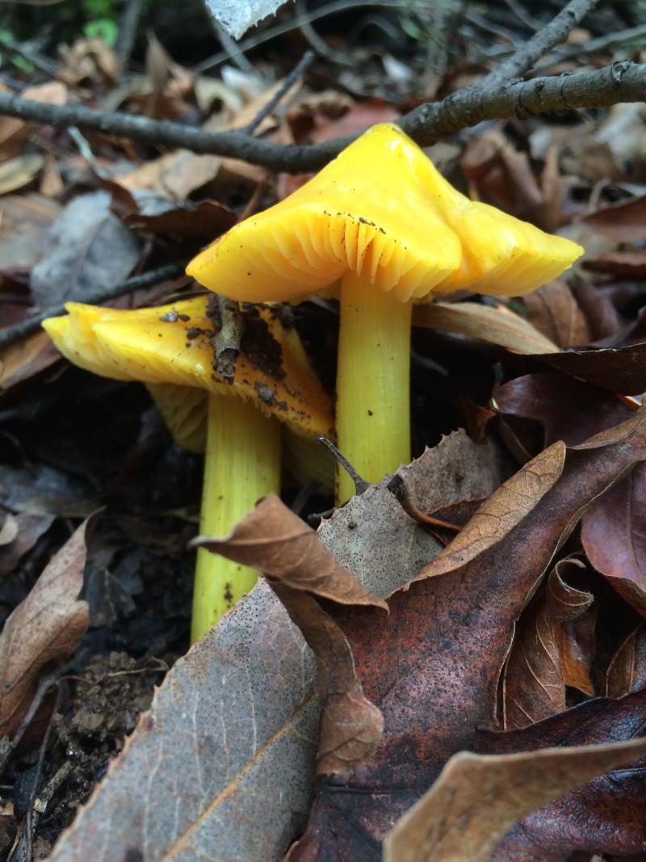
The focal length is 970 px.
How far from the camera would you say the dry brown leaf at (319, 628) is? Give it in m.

0.103

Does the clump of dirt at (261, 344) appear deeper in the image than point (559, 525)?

Yes.

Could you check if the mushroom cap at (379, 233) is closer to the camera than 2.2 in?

No.

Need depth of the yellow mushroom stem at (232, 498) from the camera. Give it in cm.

14.7

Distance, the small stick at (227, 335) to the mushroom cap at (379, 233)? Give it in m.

0.029

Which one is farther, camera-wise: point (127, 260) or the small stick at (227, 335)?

point (127, 260)

